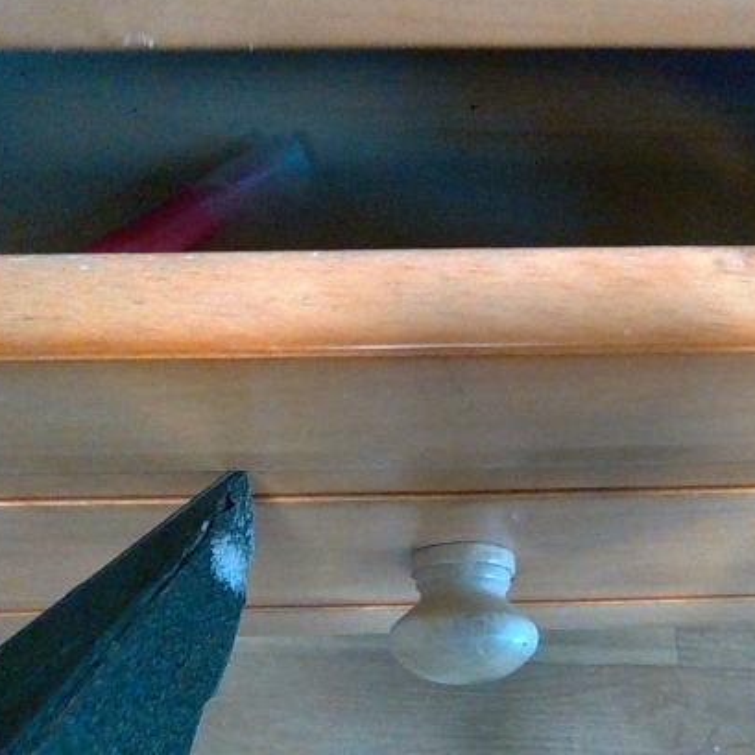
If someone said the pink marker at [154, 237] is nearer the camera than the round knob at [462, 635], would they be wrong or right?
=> wrong
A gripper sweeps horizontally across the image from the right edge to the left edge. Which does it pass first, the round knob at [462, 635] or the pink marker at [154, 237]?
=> the round knob
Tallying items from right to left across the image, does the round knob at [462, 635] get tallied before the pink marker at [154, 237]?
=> yes
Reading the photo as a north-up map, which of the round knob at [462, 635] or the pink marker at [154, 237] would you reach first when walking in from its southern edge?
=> the round knob
